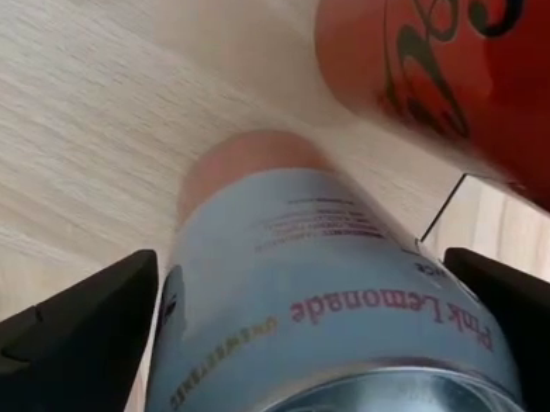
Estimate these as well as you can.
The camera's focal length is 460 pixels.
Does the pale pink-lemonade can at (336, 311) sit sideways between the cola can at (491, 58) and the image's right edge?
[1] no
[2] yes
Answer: 1
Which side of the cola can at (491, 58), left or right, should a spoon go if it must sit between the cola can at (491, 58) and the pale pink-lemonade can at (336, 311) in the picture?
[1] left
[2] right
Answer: 1
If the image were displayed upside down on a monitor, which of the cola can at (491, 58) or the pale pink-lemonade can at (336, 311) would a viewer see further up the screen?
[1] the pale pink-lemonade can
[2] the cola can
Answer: 1
